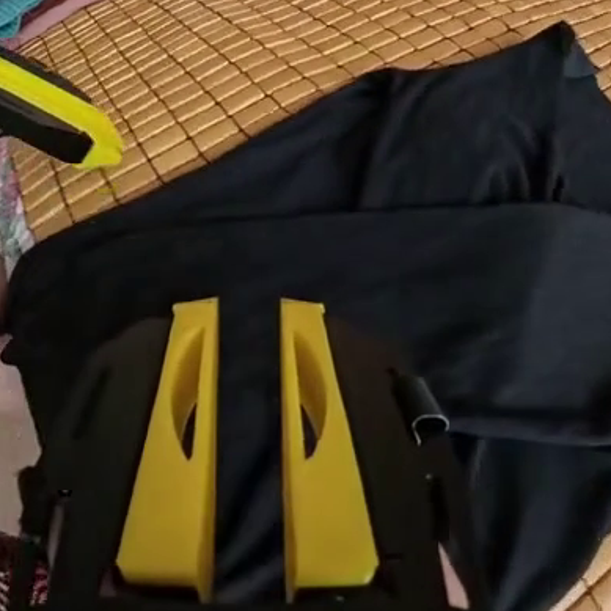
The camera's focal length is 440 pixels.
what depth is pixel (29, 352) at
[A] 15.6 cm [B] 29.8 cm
B
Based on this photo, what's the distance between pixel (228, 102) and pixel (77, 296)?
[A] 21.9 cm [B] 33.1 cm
A
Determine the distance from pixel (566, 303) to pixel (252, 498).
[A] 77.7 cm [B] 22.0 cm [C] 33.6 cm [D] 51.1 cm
B
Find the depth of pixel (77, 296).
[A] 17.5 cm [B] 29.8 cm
B
